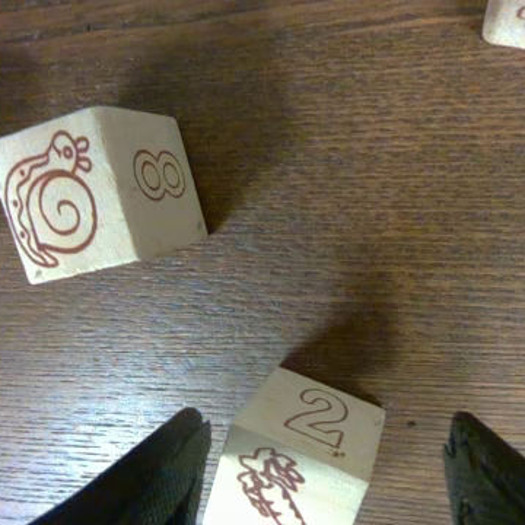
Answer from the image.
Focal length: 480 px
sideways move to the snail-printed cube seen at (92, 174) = 0.045 m to the left
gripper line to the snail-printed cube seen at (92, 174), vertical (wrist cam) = 0.049 m up
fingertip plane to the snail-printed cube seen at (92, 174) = 0.017 m
